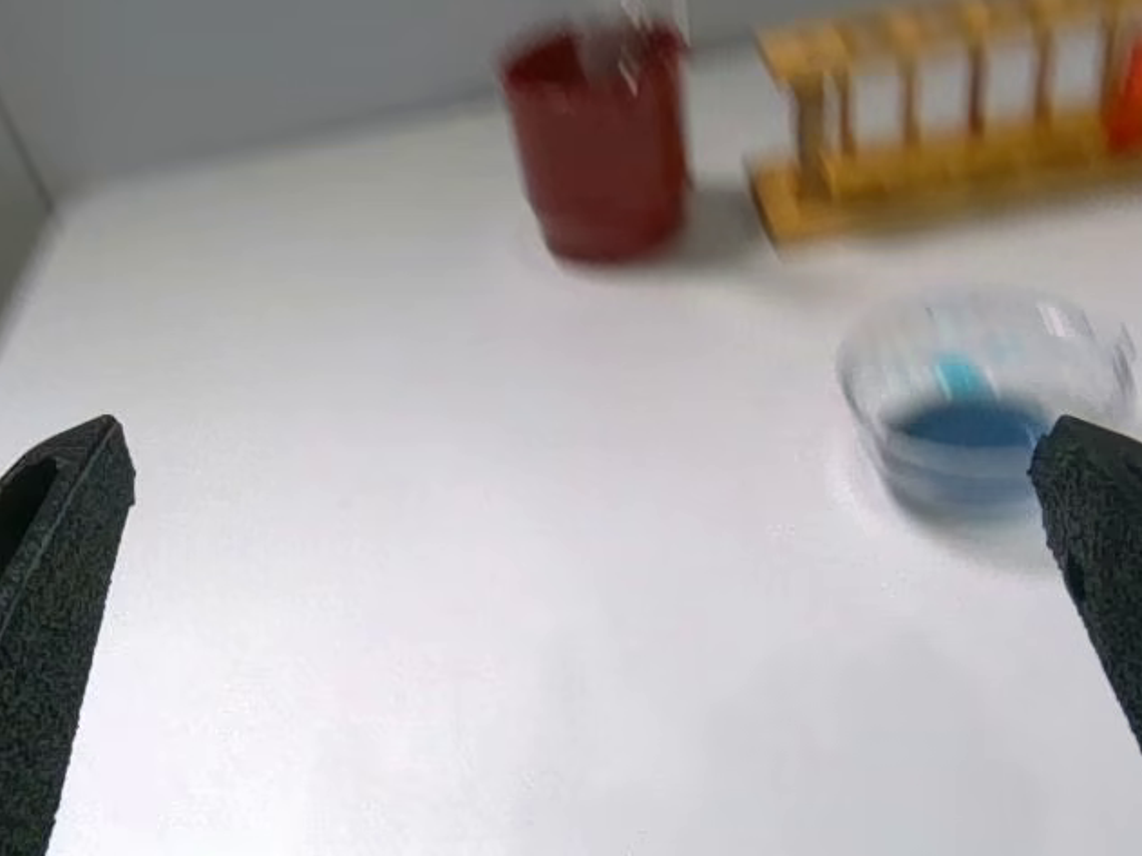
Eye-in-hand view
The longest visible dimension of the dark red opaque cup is 106 millimetres.
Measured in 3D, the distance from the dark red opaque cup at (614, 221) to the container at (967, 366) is 174 millimetres.
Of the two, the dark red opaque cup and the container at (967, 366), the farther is the dark red opaque cup.
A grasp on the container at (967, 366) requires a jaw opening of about 91 millimetres.
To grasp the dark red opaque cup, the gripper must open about 73 millimetres.
